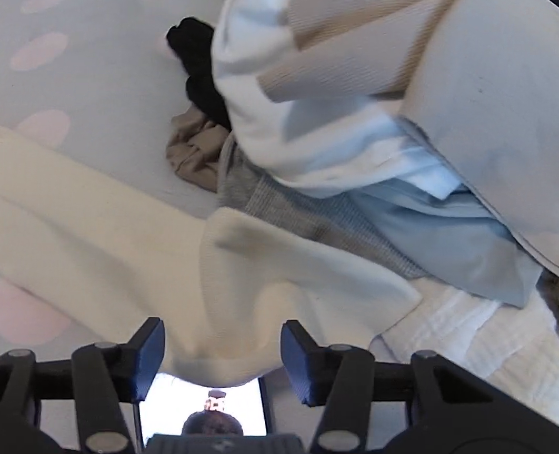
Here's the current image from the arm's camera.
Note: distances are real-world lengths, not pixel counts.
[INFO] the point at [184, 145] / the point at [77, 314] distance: 13.3 centimetres.
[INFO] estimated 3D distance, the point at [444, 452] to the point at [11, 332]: 23.2 centimetres.
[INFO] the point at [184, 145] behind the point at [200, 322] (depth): 8.4 centimetres.
